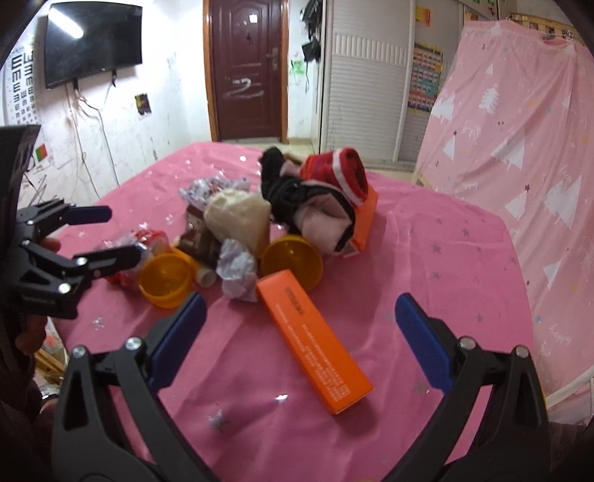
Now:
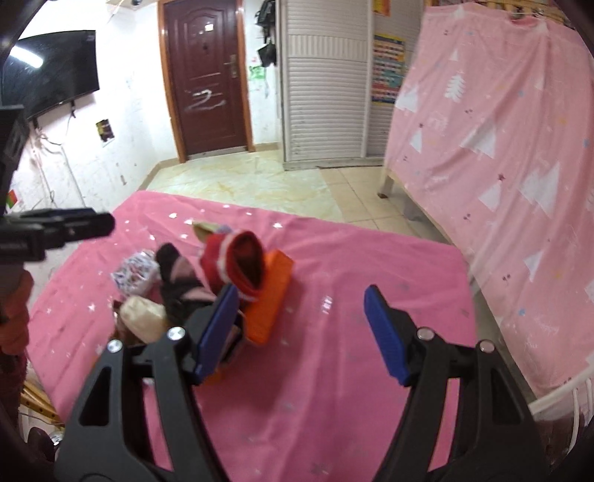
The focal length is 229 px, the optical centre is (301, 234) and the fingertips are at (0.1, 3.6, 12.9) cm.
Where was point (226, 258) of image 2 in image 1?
[340, 161]
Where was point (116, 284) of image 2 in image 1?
[188, 198]
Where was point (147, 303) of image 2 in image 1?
[251, 191]
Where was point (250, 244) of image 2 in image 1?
[355, 161]
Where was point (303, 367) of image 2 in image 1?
[397, 280]
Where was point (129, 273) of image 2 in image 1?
[205, 188]
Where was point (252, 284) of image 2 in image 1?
[361, 189]
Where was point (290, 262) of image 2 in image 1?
[376, 194]
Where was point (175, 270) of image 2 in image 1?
[283, 168]
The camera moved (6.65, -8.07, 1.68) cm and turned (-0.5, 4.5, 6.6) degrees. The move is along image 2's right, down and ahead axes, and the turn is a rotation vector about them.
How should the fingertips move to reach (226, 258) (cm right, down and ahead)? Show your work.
Same point in image 1: (340, 161)
Lens distortion: small
With the camera's turn undone = (340, 161) rotated by (0.5, -4.5, -6.6) degrees = (313, 156)
Parallax in y = 156 - 258 = -102 px
Pixels from centre = 156 - 234 = -78 px
Depth = (focal length * move down - pixels from centre * move ahead) / parallax = (229 * (-8.07) - (-78) * 1.68) / (-102) = (-1848.03 - (-131.04)) / (-102) = -1716.99 / (-102) = 16.8 cm
Right of the camera ≈ -5.8 cm
Down from the camera ≈ 1.9 cm
Offset = (right, down, depth) - fingertips = (-5.8, 1.9, 16.8) - (0.1, 3.6, 12.9) = (-5.9, -1.7, 3.9) cm
Would the fingertips close on that exact spot? no
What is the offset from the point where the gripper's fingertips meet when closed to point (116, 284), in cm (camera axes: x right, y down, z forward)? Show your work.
Same point in image 1: (188, 198)
Lens distortion: too large to triangulate
Estimated depth ≈ 18.7 cm
Right of the camera ≈ -20.4 cm
Down from the camera ≈ 5.6 cm
Offset = (right, down, depth) - fingertips = (-20.4, 5.6, 18.7) - (0.1, 3.6, 12.9) = (-20.5, 2.0, 5.8) cm
Would the fingertips close on that exact spot? no
